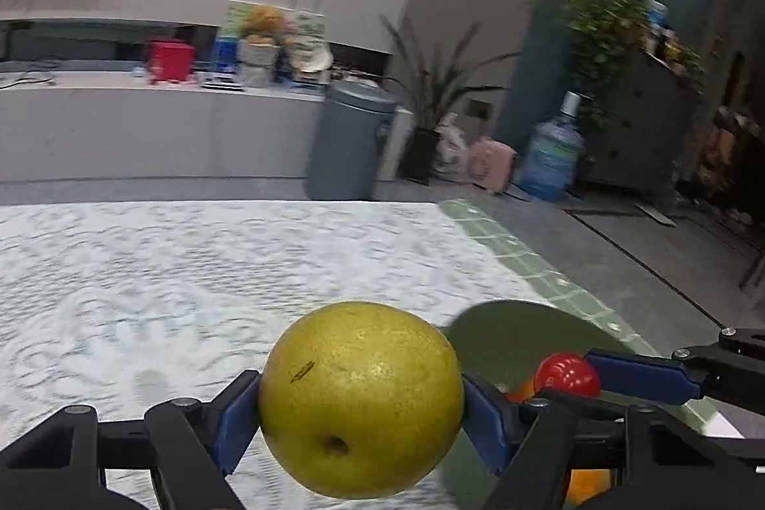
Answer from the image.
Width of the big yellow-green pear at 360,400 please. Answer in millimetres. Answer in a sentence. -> The physical width of the big yellow-green pear at 360,400 comes out to 55 millimetres.
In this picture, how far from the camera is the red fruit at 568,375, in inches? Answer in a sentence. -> The range from the camera to the red fruit at 568,375 is 7.2 inches.
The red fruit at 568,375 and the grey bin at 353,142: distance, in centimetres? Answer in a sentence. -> The Euclidean distance from the red fruit at 568,375 to the grey bin at 353,142 measures 142.4 centimetres.
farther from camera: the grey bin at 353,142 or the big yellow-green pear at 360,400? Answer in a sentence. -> In this photo, of the grey bin at 353,142 and the big yellow-green pear at 360,400, the more distant one is the grey bin.
